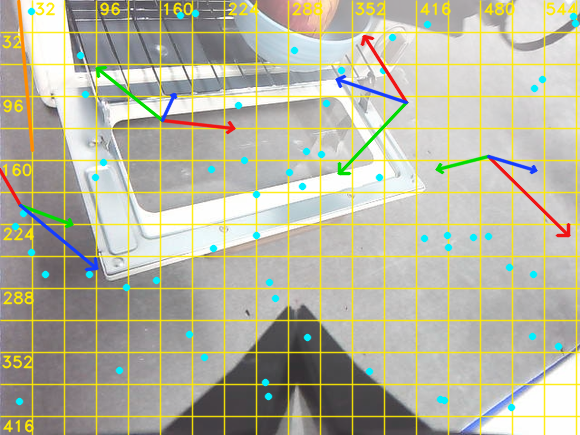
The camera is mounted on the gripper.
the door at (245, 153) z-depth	411 millimetres
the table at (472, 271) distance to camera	433 millimetres
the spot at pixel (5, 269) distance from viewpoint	290 millimetres
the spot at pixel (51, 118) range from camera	360 millimetres
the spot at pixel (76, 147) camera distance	310 millimetres
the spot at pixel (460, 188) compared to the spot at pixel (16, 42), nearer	the spot at pixel (16, 42)
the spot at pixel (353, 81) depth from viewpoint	451 millimetres
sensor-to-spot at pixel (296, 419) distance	298 millimetres
